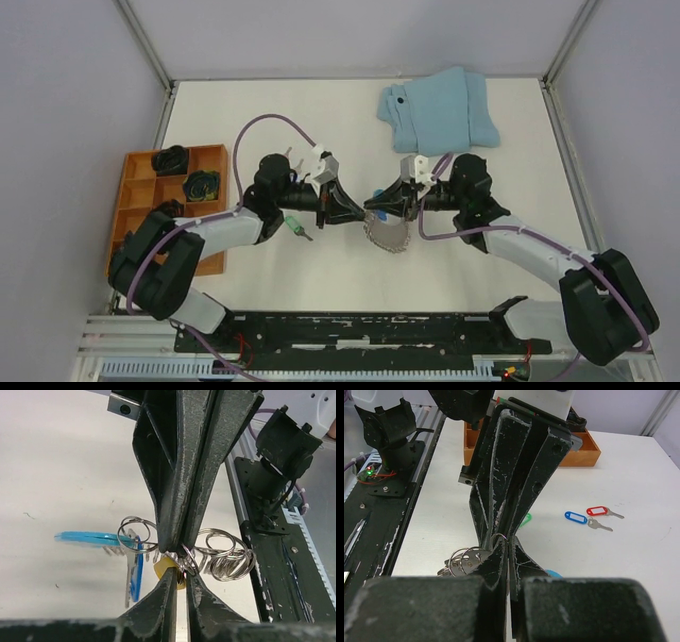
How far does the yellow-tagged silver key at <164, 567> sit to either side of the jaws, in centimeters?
Left by 0.8 cm.

